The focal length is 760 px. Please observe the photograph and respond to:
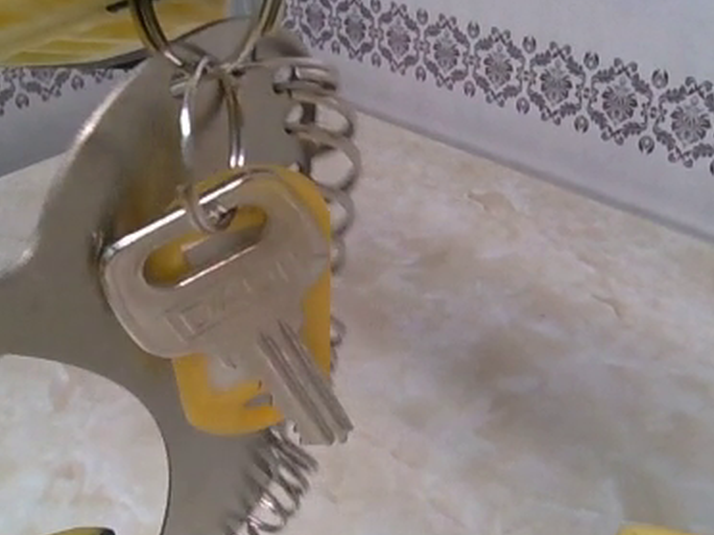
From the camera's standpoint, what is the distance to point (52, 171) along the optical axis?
0.699 metres

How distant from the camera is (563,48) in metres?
0.629

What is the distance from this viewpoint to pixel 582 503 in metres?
0.381

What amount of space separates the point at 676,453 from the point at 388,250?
253mm

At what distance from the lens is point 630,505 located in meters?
0.379

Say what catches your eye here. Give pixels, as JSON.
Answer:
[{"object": "keyring", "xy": [35, 292]}, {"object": "keys", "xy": [237, 315]}]

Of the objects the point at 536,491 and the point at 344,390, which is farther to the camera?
the point at 344,390

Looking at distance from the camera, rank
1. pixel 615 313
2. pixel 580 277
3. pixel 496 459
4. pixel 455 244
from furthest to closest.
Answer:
pixel 455 244 > pixel 580 277 > pixel 615 313 > pixel 496 459

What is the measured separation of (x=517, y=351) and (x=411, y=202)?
0.652ft

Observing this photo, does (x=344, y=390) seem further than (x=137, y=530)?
Yes

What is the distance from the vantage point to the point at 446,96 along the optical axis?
2.426 ft

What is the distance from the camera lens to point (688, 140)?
0.584m

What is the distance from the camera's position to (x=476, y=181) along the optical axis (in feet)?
2.158

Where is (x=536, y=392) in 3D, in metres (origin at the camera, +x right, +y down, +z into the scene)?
(0.107, 0.074, 0.447)

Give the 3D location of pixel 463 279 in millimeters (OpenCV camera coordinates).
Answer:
(76, 8, 542)

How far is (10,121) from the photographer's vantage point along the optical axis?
0.734 metres

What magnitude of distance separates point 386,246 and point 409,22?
0.271 metres

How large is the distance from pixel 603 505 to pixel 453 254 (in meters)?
0.234
